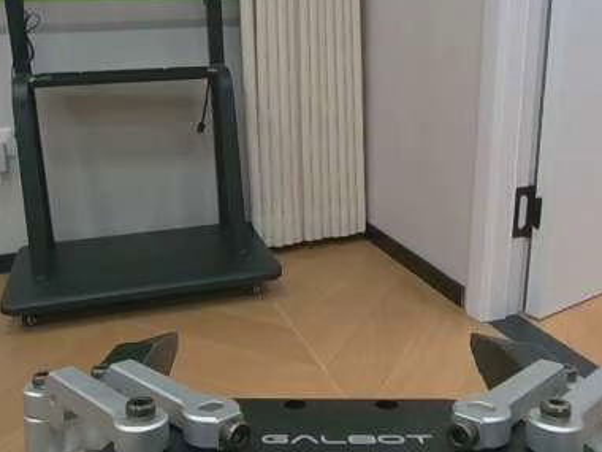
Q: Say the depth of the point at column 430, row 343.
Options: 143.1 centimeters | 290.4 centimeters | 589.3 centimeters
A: 143.1 centimeters
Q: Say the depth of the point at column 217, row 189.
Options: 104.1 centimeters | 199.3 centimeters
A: 199.3 centimeters
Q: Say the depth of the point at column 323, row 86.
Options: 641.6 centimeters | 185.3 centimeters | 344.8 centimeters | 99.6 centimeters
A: 185.3 centimeters
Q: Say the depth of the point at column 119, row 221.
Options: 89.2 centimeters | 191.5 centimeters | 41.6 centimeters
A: 191.5 centimeters
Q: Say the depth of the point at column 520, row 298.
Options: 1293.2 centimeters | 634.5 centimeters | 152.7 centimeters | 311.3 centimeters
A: 152.7 centimeters
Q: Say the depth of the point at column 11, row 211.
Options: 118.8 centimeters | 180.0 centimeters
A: 180.0 centimeters
